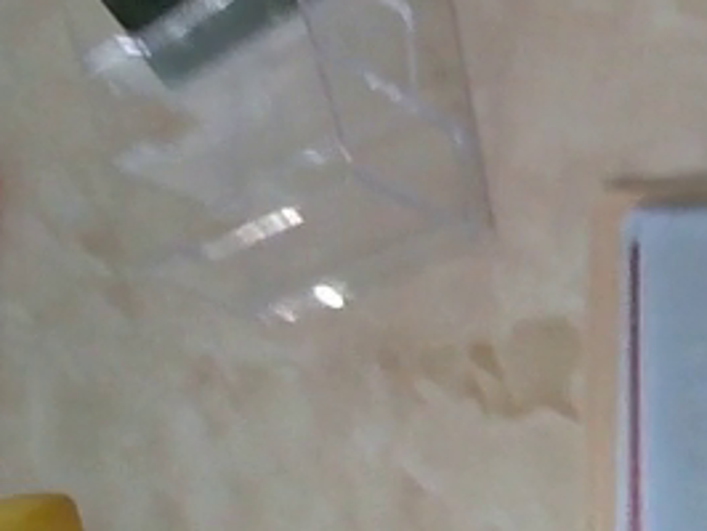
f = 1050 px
<question>Depth ordering question: the spot at pixel <458, 88> in front of the spot at pixel <41, 62> relative to the camera? Write 1 for yes and 0 for no.</question>
<answer>1</answer>
<question>Depth ordering question: the spot at pixel <567, 282> in front of the spot at pixel <405, 41> relative to the camera? Write 1 for yes and 0 for no.</question>
<answer>1</answer>
<question>what is distance between the spot at pixel <503, 200> and the spot at pixel <458, 88>
Give it in millimetres. Roughly is fine.</question>
<answer>36</answer>
<question>The spot at pixel <530, 192>: more than 180 mm from the lens or not? Write 1 for yes and 0 for no.</question>
<answer>1</answer>
